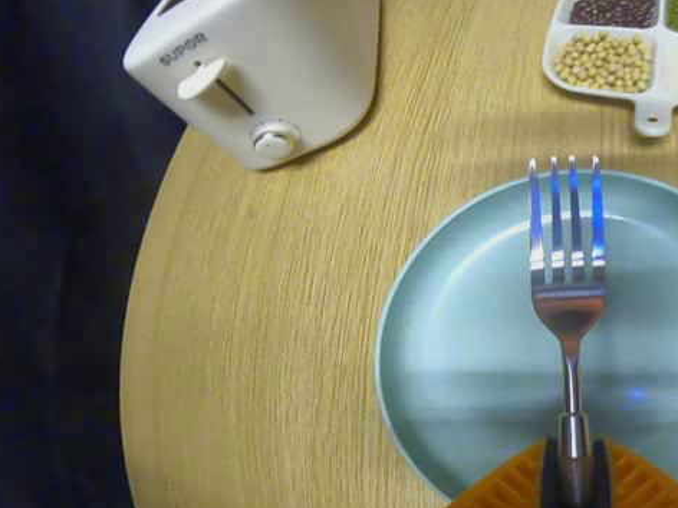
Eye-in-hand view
Prompt: Depth estimate for the white toaster at (259,46), please. (in centimetres) Roughly is fine.
Response: ~27 cm.

Prompt: For my depth test, please say which of the surface at (243,299) and the surface at (293,383) is the farther object.
Response: The surface at (243,299).

Prompt: How far off is the pale blue plate at (451,369) from whoever took this picture? (in centimetres) Roughly is fine.
Response: ~24 cm.

